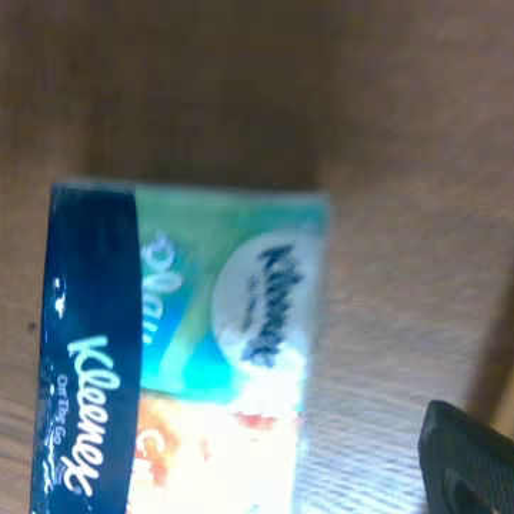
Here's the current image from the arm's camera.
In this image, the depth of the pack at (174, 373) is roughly 11.8 cm.
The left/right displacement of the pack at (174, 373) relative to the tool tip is 0.6 cm left.
